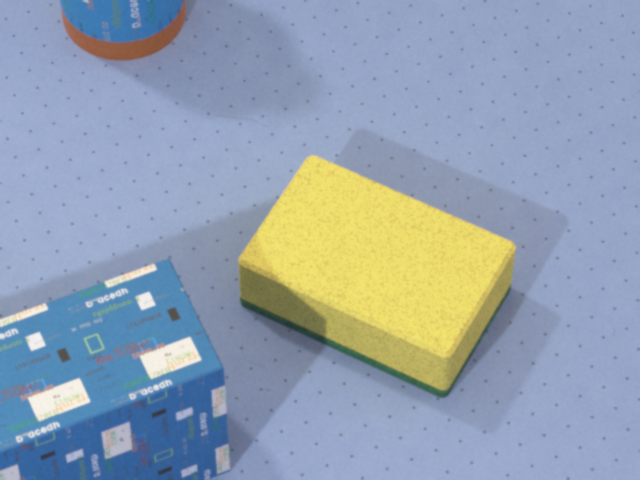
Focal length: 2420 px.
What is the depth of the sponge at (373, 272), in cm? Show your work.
Actual span: about 11.7 cm
Edges: (264, 222), (488, 325)
Span in pixels = sqrt((488 - 264)^2 + (325 - 222)^2) = 247 px
Distance = focal length * actual span / span in pixels = 2420 * 11.7 / 247 = 114.6 cm
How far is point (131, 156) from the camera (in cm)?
121.1
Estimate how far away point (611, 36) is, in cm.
125.6
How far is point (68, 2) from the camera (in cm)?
122.6
